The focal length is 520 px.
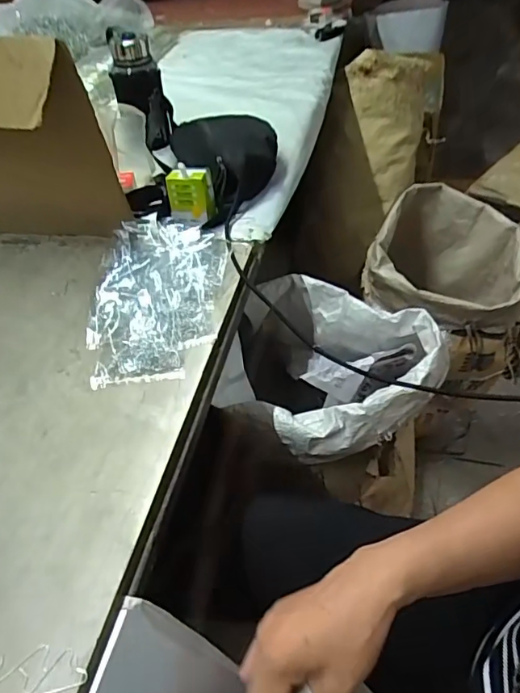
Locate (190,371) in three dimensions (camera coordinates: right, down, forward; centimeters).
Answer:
(-7.2, 2.6, 53.7)

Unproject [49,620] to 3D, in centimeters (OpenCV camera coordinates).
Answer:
(-15.1, 19.6, 37.4)

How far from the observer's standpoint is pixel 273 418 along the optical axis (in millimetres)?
654

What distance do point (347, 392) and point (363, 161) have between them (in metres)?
1.036

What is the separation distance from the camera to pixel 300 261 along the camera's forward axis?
1.326 metres

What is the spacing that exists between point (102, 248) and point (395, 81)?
123.2 cm

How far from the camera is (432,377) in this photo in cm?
64.1

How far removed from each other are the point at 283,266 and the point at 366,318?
627 mm

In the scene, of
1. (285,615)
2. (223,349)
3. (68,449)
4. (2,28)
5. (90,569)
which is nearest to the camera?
(285,615)

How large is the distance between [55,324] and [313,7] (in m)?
1.692

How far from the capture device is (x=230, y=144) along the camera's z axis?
2.584 ft

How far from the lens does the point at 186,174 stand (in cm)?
68.8

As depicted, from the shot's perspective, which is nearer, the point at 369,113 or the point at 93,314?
the point at 93,314

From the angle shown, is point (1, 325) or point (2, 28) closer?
point (1, 325)

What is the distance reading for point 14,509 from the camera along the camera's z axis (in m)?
0.438

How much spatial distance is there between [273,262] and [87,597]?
998 millimetres

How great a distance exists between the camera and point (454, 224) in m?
1.169

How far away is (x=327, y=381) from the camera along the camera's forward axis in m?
0.704

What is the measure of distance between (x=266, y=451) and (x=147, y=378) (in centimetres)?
21.3

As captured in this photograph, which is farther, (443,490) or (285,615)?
(443,490)

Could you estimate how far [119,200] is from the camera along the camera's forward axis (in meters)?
0.700

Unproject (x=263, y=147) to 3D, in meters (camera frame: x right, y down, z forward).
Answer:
(0.005, -0.297, 0.777)

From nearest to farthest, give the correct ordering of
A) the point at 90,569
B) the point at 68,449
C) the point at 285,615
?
the point at 285,615 → the point at 90,569 → the point at 68,449
